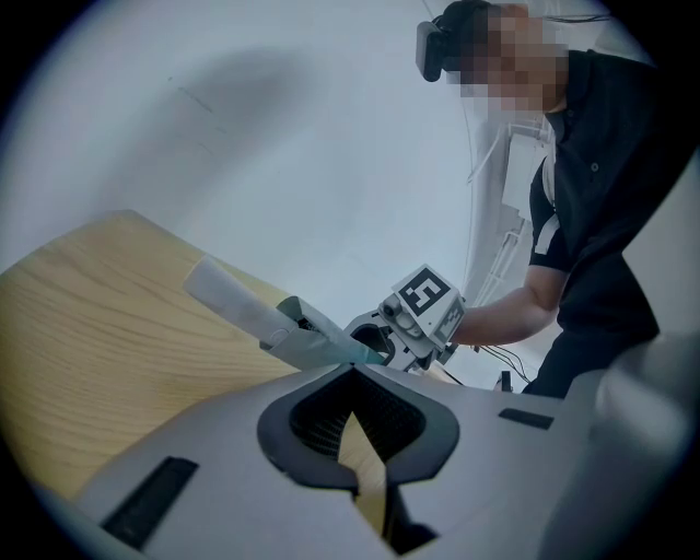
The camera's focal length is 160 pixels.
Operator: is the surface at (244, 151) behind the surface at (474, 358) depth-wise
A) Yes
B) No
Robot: B
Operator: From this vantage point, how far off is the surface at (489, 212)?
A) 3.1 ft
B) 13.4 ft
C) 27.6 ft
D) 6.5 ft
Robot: D
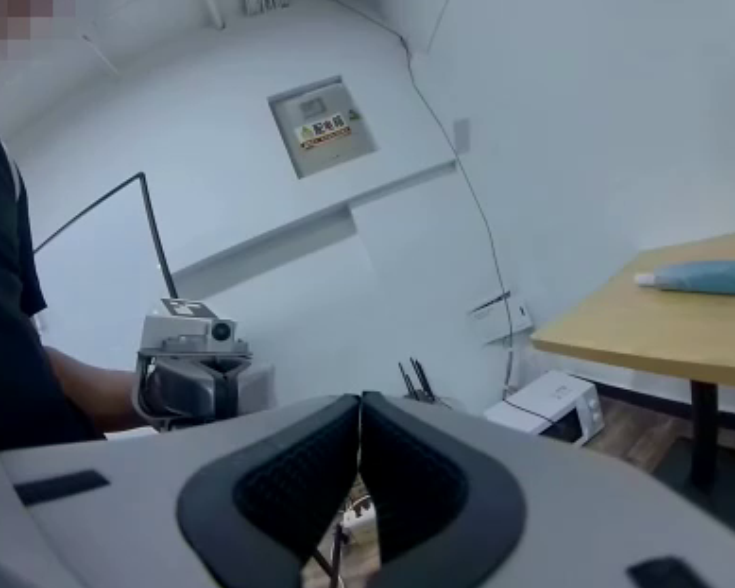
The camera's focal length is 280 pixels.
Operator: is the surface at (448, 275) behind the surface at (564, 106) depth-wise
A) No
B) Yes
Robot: B
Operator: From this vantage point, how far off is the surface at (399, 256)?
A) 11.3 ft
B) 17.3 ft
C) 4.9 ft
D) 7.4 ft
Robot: C
